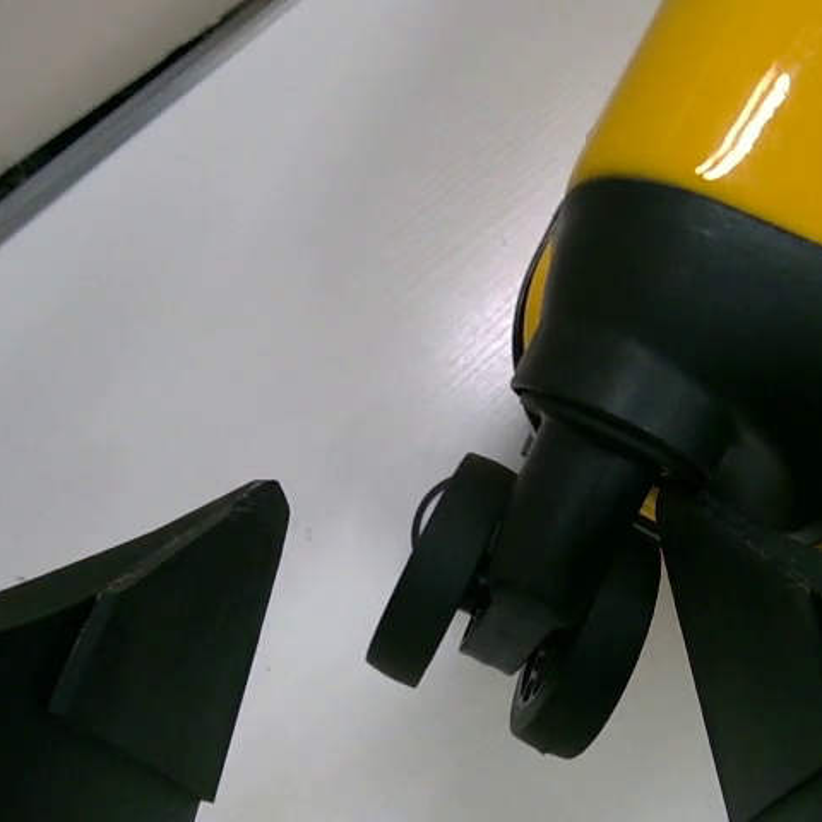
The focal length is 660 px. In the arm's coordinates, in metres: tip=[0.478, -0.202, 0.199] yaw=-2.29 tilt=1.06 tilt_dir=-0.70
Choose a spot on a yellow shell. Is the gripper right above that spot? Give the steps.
Yellow shell: pixel (798, 136)
Spot straight below the gripper: (459, 493)
Offset right in the picture ≈ 0.061 m
Offset up in the picture ≈ 0.055 m
Picture right, in the arm's axes = (cos(yaw), sin(yaw)) = (cos(-2.29), sin(-2.29)) = (-0.659, -0.752)
Picture up, in the arm's axes = (-sin(yaw), cos(yaw)) = (0.752, -0.659)
Move = offset right × picture right + offset up × picture up = 0.061 × (-0.659, -0.752) + 0.055 × (0.752, -0.659) = (0.001, -0.082) m
Target = tip + move = (0.478, -0.202) + (0.001, -0.082) = (0.479, -0.284) m
Distance to move = √(0.001² + (-0.082)²) = 0.082 m
Lined up (within 0.02 m)? 0.082 ≥ 0.02, so no
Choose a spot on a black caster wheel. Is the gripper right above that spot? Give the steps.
Black caster wheel: pixel (526, 634)
Spot straight below the gripper: (459, 493)
Offset right in the picture ≈ 0.014 m
Offset up in the picture ≈ -0.030 m
Picture right, in the arm's axes = (cos(yaw), sin(yaw)) = (cos(-2.29), sin(-2.29)) = (-0.659, -0.752)
Picture up, in the arm's axes = (-sin(yaw), cos(yaw)) = (0.752, -0.659)
Move = offset right × picture right + offset up × picture up = 0.014 × (-0.659, -0.752) + (-0.030) × (0.752, -0.659) = (-0.032, 0.009) m
Target = tip + move = (0.478, -0.202) + (-0.032, 0.009) = (0.446, -0.193) m
Distance to move = √((-0.032)² + 0.009²) = 0.033 m
Lined up (within 0.02 m)? 0.033 ≥ 0.02, so no
